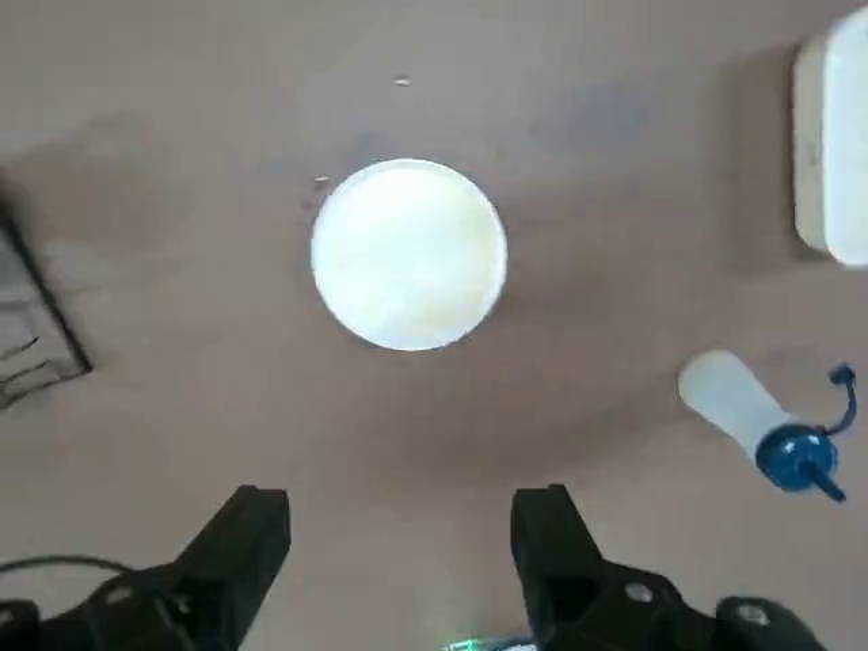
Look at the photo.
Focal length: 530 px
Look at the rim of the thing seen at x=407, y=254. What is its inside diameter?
around 0.17m
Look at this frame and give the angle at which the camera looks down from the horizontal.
around 71°
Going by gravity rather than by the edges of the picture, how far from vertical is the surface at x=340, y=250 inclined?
around 72°
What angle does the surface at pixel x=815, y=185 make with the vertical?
around 6°
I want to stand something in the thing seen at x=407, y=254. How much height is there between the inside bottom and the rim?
around 0.02m
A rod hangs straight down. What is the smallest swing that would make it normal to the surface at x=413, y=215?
around 5°
